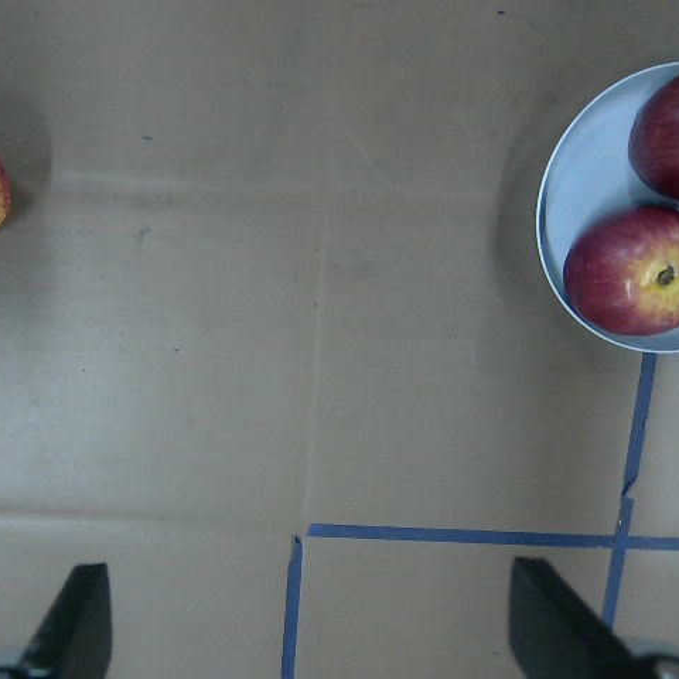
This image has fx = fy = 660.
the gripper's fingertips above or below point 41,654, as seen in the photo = above
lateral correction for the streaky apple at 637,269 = right 20.4 centimeters
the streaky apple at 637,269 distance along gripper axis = 22.7 centimeters
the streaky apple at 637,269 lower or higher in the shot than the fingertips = higher
